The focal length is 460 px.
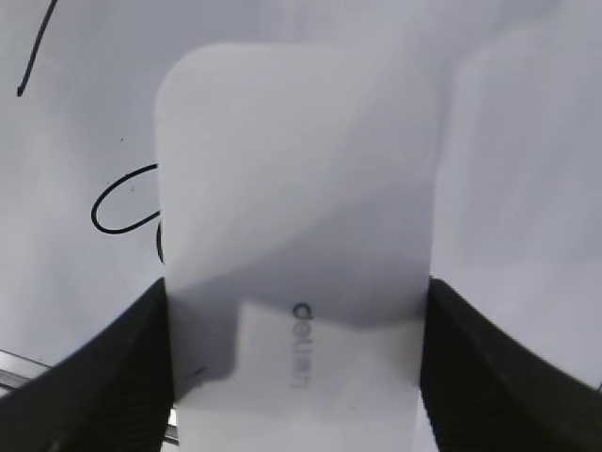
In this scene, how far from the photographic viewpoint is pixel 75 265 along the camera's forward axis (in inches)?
9.52

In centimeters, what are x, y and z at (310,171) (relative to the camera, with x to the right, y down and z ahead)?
(0.2, -0.8, 9.8)

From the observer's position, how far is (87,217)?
0.24 meters

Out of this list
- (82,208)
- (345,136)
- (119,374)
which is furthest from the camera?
(82,208)

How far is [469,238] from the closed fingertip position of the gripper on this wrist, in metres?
0.16

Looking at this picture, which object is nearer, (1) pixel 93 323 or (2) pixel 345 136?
(2) pixel 345 136

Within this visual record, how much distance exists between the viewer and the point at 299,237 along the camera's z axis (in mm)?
101

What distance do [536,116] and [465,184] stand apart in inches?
1.95

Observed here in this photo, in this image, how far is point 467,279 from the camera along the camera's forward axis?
0.857ft

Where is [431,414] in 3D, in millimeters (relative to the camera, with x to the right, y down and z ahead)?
(29, 47, 106)

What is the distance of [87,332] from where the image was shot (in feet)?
0.82

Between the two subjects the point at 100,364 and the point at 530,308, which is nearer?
the point at 100,364

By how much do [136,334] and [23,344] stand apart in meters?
0.21

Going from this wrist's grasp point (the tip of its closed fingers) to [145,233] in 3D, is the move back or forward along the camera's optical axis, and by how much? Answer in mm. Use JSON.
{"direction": "forward", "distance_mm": 118}

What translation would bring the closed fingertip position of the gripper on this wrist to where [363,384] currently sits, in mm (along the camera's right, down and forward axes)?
(15, 16, -11)

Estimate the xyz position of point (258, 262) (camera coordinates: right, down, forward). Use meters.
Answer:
(-0.010, 0.012, 0.102)

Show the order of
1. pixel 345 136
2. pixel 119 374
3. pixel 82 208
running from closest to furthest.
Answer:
pixel 119 374 < pixel 345 136 < pixel 82 208

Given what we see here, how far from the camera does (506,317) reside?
269 mm

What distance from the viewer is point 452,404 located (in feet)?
0.31

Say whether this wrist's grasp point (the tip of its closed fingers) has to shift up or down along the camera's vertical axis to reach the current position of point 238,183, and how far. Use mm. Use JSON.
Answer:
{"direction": "up", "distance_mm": 31}

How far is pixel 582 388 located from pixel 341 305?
0.05 m

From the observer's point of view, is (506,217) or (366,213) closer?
(366,213)

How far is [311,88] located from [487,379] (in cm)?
6.3

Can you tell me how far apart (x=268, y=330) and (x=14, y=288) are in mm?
198

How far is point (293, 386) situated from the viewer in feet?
0.36

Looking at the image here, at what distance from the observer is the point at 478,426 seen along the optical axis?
0.08 metres
